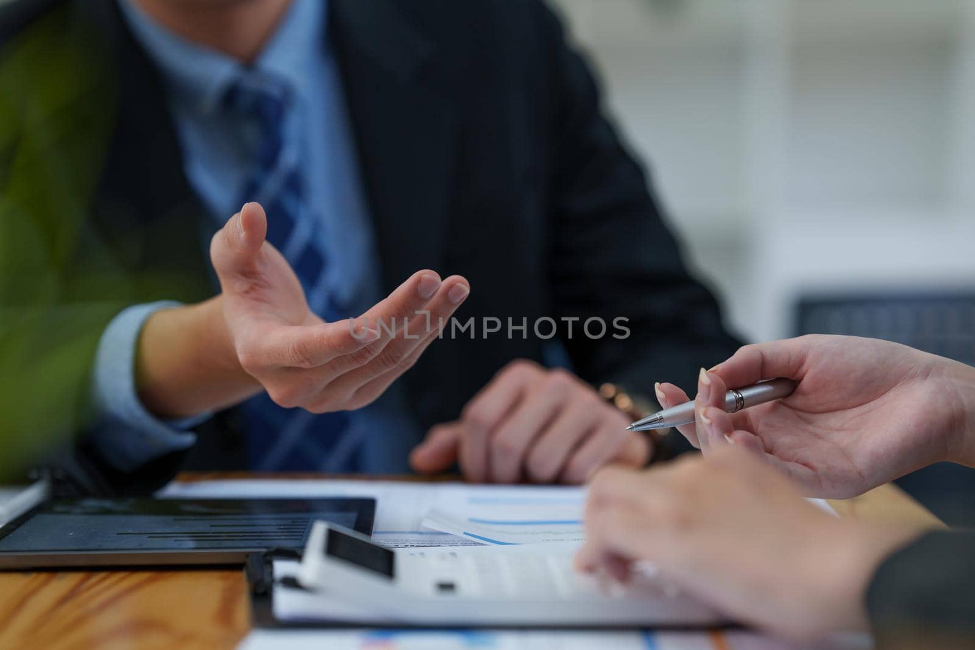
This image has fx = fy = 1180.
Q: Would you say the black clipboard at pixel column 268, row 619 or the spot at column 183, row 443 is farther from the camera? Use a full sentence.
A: Comparing the spot at column 183, row 443 and the black clipboard at pixel column 268, row 619, the more distant object is the spot at column 183, row 443.
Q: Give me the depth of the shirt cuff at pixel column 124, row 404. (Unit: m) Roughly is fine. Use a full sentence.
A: Relative to the camera, the shirt cuff at pixel column 124, row 404 sits at a depth of 0.88 m.
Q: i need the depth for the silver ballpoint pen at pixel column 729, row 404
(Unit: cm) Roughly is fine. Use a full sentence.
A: The silver ballpoint pen at pixel column 729, row 404 is at a depth of 67 cm.
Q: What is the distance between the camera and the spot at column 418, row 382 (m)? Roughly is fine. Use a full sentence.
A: From the viewpoint of this photo, the spot at column 418, row 382 is 1.17 m away.
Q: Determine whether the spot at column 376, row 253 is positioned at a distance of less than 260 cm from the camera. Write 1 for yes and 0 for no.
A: 1
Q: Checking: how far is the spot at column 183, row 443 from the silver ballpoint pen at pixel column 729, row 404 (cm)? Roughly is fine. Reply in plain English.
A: Straight-line distance, the spot at column 183, row 443 to the silver ballpoint pen at pixel column 729, row 404: 43 cm.
